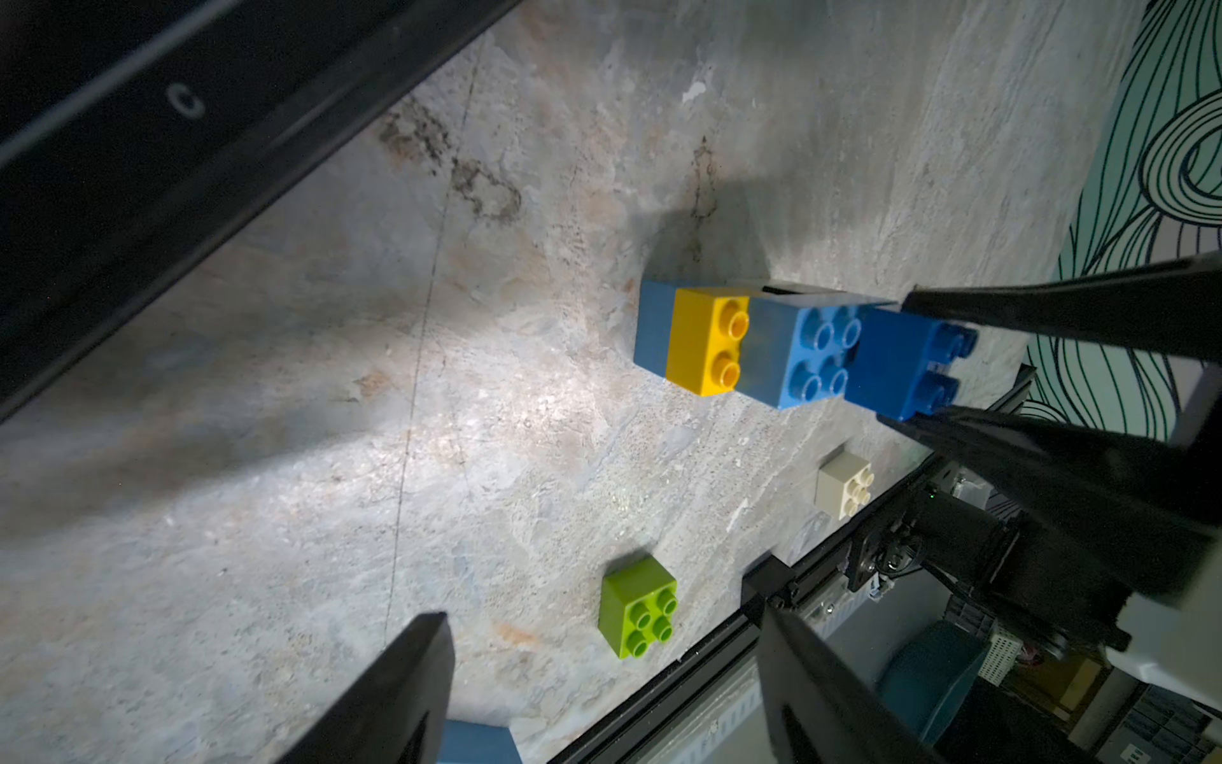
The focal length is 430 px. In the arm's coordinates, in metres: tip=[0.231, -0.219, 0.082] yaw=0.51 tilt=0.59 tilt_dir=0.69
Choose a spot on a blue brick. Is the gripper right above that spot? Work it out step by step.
Blue brick: pixel (910, 346)
Where the gripper would land: (489, 473)
Offset right in the image ≈ 0.124 m
Offset up in the image ≈ 0.042 m
Image right, in the arm's axes = (cos(yaw), sin(yaw)) = (cos(0.51), sin(0.51)) = (0.873, 0.488)
Image up, in the arm's axes = (-sin(yaw), cos(yaw)) = (-0.488, 0.873)
Move = offset right × image right + offset up × image up = 0.124 × (0.873, 0.488) + 0.042 × (-0.488, 0.873) = (0.088, 0.097) m
Target = tip + move = (0.231, -0.219) + (0.088, 0.097) = (0.319, -0.122) m
Length of the move = √(0.088² + 0.097²) = 0.131 m
Lined up (within 0.02 m)? 0.131 ≥ 0.02, so no
